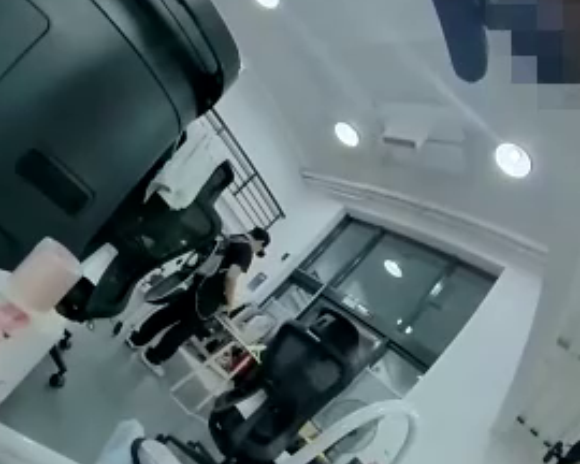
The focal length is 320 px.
Along the depth axis, the spot at (x=286, y=97) lies beyond the spot at (x=280, y=379) by 5.0 metres.
In camera coordinates, the spot at (x=402, y=190) has a depth of 6.5 metres.
In this photo, of the spot at (x=248, y=24) and the spot at (x=192, y=415), the one closer to the camera is the spot at (x=192, y=415).
From where the picture was taken, the spot at (x=241, y=437) is about 1.3 metres away.
The spot at (x=314, y=138) is at a depth of 7.0 metres.
